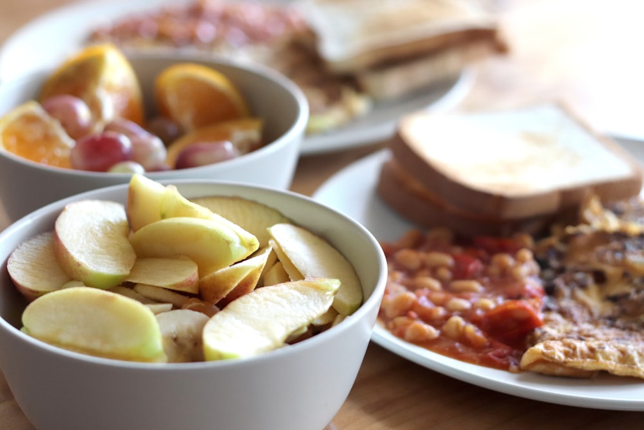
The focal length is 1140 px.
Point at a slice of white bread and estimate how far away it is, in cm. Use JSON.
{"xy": [445, 213], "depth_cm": 60.3}
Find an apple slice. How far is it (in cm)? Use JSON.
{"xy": [96, 324], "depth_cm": 39.4}
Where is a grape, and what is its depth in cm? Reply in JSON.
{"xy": [205, 154], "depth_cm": 51.0}
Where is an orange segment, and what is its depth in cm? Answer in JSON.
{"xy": [99, 83], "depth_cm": 55.8}
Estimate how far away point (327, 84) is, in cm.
77.6
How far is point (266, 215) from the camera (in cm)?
46.1
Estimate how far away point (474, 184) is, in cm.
59.8
